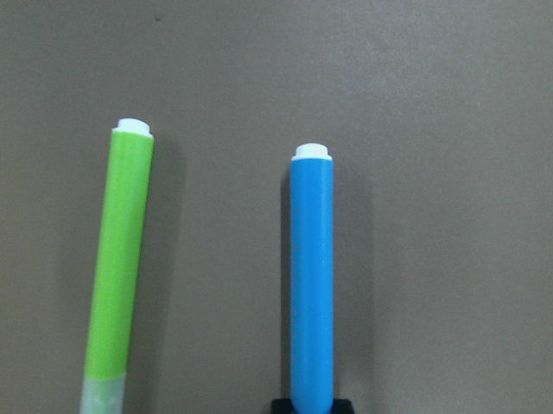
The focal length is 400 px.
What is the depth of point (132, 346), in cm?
15.8
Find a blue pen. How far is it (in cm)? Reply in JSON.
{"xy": [312, 347], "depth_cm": 13.8}
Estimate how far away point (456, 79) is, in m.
0.159
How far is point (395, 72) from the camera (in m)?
0.160
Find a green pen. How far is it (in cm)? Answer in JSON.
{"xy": [131, 150], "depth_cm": 14.8}
